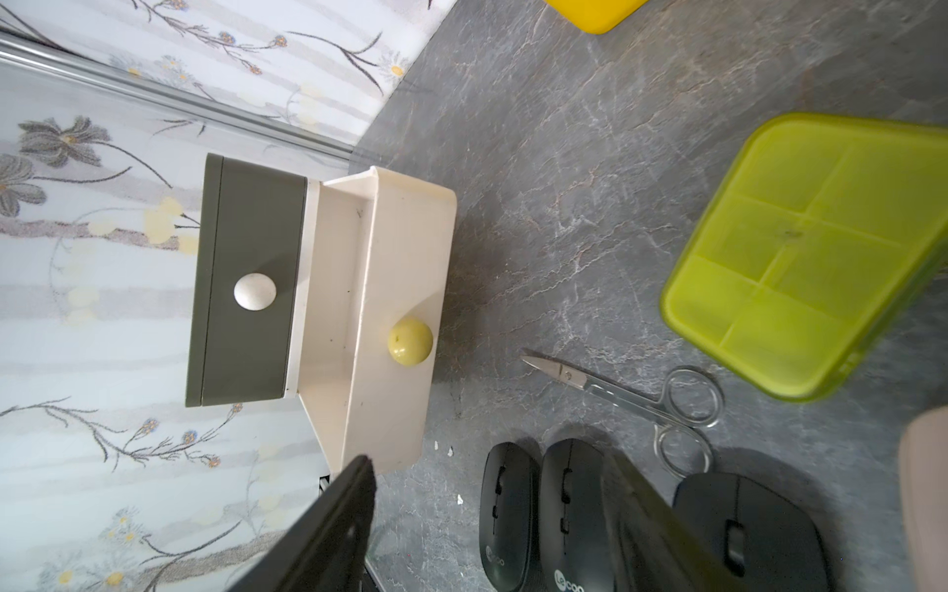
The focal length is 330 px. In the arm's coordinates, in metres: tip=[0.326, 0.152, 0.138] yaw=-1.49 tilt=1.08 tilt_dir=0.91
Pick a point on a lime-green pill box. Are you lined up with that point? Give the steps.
Lime-green pill box: at (816, 256)
Spot straight below the gripper: (688, 424)
Error right in the image ≈ 0.058 m
Error up in the image ≈ 0.065 m
Image right, in the arm's axes = (cos(yaw), sin(yaw)) = (cos(-1.49), sin(-1.49)) = (0.081, -0.997)
Image up, in the arm's axes = (-sin(yaw), cos(yaw)) = (0.997, 0.081)
Move = error right × image right + error up × image up = 0.058 × (0.081, -0.997) + 0.065 × (0.997, 0.081) = (0.070, -0.053) m
New position = tip + move = (0.326, 0.152) + (0.070, -0.053) = (0.396, 0.099) m
Distance to move = √(0.070² + (-0.053)²) = 0.088 m
Lined up (within 0.02 m)? 0.088 ≥ 0.02, so no
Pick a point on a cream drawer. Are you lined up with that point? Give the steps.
Cream drawer: at (389, 400)
Spot straight below the gripper: (688, 424)
Error right in the image ≈ -0.136 m
Error up in the image ≈ 0.002 m
Image right, in the arm's axes = (cos(yaw), sin(yaw)) = (cos(-1.49), sin(-1.49)) = (0.081, -0.997)
Image up, in the arm's axes = (-sin(yaw), cos(yaw)) = (0.997, 0.081)
Move = error right × image right + error up × image up = -0.136 × (0.081, -0.997) + 0.002 × (0.997, 0.081) = (-0.009, 0.136) m
New position = tip + move = (0.326, 0.152) + (-0.009, 0.136) = (0.317, 0.288) m
Distance to move = √((-0.009)² + 0.136²) = 0.136 m
Lined up (within 0.02 m)? 0.136 ≥ 0.02, so no
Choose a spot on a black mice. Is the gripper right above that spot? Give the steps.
Black mice: at (508, 512)
Spot straight below the gripper: (688, 424)
Error right in the image ≈ -0.112 m
Error up in the image ≈ -0.070 m
Image right, in the arm's axes = (cos(yaw), sin(yaw)) = (cos(-1.49), sin(-1.49)) = (0.081, -0.997)
Image up, in the arm's axes = (-sin(yaw), cos(yaw)) = (0.997, 0.081)
Move = error right × image right + error up × image up = -0.112 × (0.081, -0.997) + (-0.070) × (0.997, 0.081) = (-0.079, 0.106) m
New position = tip + move = (0.326, 0.152) + (-0.079, 0.106) = (0.247, 0.258) m
Distance to move = √((-0.079)² + 0.106²) = 0.132 m
Lined up (within 0.02 m)? 0.132 ≥ 0.02, so no
